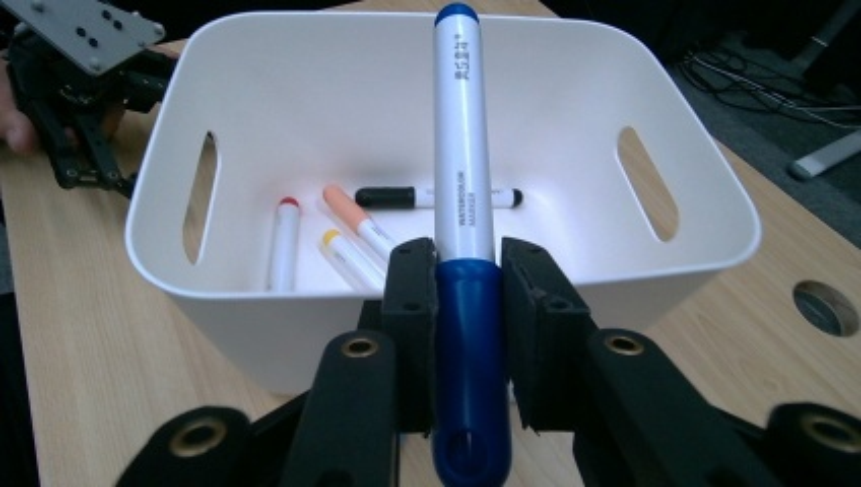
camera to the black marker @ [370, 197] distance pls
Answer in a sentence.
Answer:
The picture puts the black marker @ [370, 197] at a depth of 342mm.
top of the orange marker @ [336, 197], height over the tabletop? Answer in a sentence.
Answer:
The top of the orange marker @ [336, 197] is 20mm above the tabletop.
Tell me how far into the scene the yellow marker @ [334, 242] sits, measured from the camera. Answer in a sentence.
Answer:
In camera coordinates, the yellow marker @ [334, 242] has a depth of 323mm.
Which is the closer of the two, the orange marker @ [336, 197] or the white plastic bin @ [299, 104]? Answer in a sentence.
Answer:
Of the white plastic bin @ [299, 104] and the orange marker @ [336, 197], the one nearer the lens is the white plastic bin.
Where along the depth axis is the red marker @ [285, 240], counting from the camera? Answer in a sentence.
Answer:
The camera depth at the red marker @ [285, 240] is 316mm.
